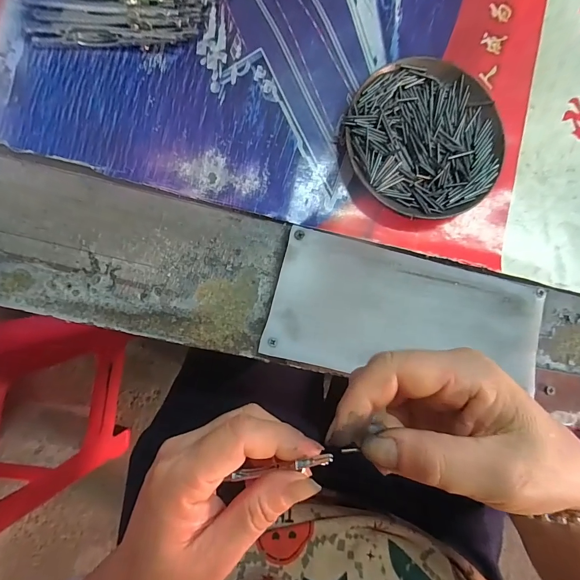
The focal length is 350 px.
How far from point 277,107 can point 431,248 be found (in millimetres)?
156

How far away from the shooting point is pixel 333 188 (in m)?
0.262

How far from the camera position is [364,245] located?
0.829 feet

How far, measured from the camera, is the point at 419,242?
0.858 ft

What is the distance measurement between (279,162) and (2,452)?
102.8 cm

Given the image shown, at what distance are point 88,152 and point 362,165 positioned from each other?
0.640 ft

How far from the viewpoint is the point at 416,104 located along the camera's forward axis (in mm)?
260

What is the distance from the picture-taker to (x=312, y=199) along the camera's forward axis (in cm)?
25.9

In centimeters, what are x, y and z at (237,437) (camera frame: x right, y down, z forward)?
(-2.5, 6.9, 16.5)

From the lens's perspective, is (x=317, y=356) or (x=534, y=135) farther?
(x=534, y=135)

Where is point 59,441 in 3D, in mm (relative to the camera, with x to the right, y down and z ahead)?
(-581, 381, 882)

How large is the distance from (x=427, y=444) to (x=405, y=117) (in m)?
0.222

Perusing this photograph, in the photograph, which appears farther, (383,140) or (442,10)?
(442,10)

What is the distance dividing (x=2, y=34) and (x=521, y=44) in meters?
0.394

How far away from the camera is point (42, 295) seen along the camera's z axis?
24.1 centimetres

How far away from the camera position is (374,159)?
0.819 feet

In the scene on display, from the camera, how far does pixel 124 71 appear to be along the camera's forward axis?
0.255 meters

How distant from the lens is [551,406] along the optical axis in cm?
25.9

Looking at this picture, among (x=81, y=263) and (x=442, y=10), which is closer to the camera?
(x=81, y=263)

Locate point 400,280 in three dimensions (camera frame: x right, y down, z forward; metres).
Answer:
(0.079, -0.007, 0.251)

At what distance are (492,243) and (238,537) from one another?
0.257 metres
